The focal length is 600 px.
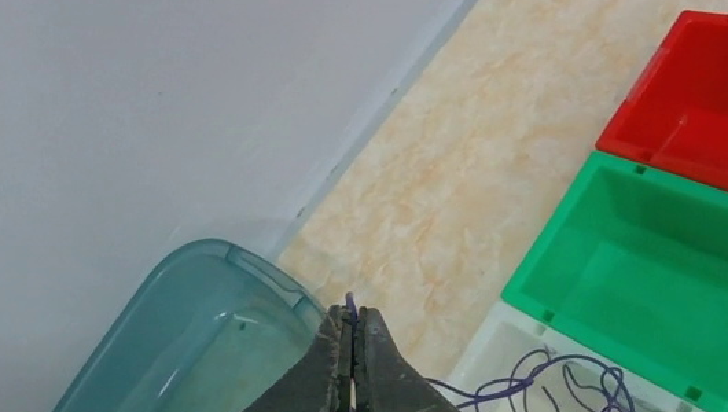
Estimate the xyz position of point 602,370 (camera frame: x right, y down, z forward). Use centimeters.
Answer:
(13.8, 9.5, 33.9)

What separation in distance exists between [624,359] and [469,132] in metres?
0.282

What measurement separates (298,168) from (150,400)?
0.282 meters

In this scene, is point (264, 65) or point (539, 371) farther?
point (264, 65)

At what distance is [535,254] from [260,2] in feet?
1.023

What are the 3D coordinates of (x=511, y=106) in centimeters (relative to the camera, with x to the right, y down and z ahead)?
(13.5, -9.0, 55.2)

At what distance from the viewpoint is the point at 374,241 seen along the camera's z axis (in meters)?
0.558

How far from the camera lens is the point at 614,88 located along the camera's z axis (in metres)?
0.509

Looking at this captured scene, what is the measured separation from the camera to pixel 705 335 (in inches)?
15.22

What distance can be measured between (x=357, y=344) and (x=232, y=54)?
1.465 ft

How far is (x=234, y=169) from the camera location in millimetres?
568

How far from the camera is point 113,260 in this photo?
1.722 ft

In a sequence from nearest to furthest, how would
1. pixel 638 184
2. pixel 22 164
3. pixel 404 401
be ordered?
pixel 404 401 < pixel 638 184 < pixel 22 164

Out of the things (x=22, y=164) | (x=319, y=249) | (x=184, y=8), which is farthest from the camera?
(x=319, y=249)

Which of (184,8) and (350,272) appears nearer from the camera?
(184,8)

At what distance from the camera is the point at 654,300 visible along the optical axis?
41.2cm

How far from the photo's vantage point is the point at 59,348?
0.527 m

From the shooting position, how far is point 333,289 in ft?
1.817

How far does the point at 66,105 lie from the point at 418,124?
315 mm

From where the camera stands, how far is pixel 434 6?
640mm

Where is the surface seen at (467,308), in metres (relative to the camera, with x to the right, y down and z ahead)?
(0.084, 0.084, 0.479)

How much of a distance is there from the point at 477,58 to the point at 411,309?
0.263 metres

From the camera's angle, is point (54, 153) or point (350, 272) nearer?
point (54, 153)
